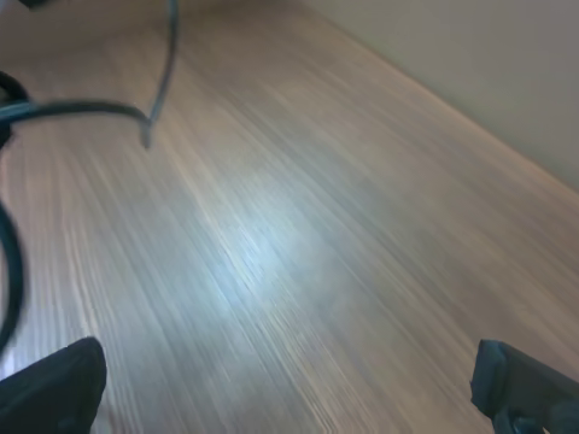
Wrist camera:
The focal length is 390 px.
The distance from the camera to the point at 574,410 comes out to 64 millimeters.
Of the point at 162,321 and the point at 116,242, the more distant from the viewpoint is the point at 116,242.
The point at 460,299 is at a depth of 365 millimeters.
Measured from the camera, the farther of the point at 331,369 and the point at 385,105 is the point at 385,105.
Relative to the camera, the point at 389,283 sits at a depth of 379 millimeters.
